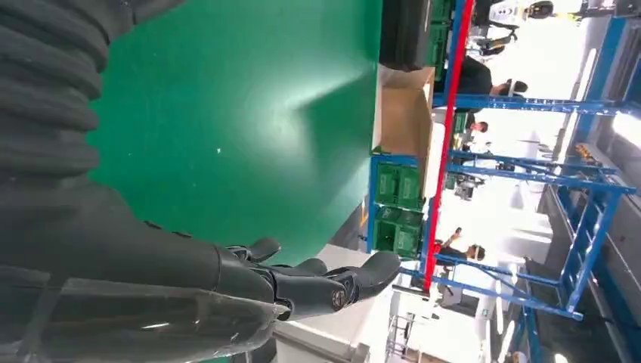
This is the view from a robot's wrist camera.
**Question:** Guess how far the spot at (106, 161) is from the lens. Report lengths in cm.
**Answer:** 26.0cm

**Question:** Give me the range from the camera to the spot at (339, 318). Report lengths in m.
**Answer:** 1.300m

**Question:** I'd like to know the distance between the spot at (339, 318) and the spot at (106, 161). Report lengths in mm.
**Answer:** 1202mm

